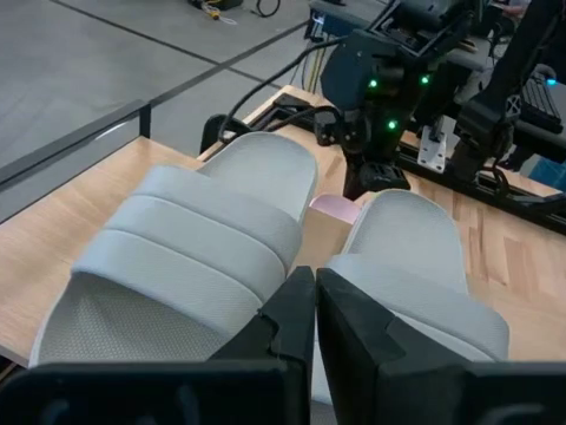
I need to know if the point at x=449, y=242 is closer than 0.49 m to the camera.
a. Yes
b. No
a.
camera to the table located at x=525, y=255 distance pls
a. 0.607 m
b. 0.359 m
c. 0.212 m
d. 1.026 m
a.
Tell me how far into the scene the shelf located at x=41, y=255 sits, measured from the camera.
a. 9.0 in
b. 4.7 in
a.
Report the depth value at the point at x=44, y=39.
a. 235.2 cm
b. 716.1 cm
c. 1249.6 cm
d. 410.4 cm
a.
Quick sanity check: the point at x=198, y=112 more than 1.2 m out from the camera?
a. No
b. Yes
b.
